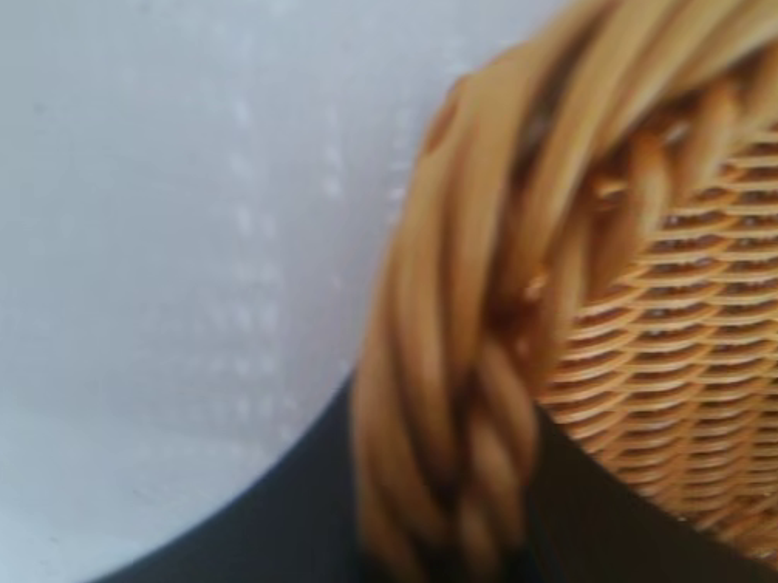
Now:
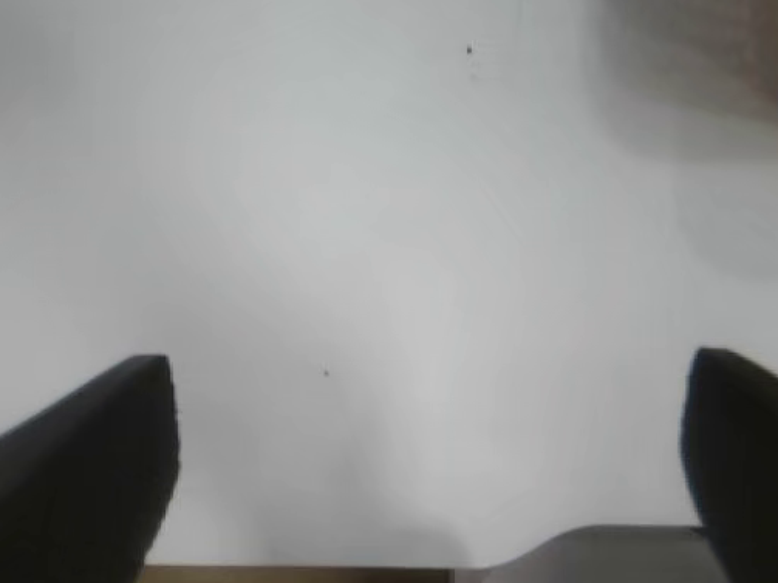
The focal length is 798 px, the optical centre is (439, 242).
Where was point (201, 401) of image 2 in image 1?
out of view
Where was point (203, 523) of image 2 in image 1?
out of view
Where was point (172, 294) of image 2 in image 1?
out of view
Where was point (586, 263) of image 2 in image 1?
out of view
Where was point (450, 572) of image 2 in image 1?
out of view
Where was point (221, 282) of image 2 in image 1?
out of view
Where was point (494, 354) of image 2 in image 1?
out of view
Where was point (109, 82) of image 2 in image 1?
out of view
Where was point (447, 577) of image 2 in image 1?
out of view
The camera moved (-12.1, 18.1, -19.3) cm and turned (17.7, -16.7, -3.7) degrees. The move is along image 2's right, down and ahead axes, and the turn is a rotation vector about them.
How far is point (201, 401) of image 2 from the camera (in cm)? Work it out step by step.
In image 1: out of view, so can't triangulate
Depth by eye ≈ 37.2 cm
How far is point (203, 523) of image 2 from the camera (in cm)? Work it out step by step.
In image 1: out of view, so can't triangulate
Depth by eye ≈ 38.0 cm
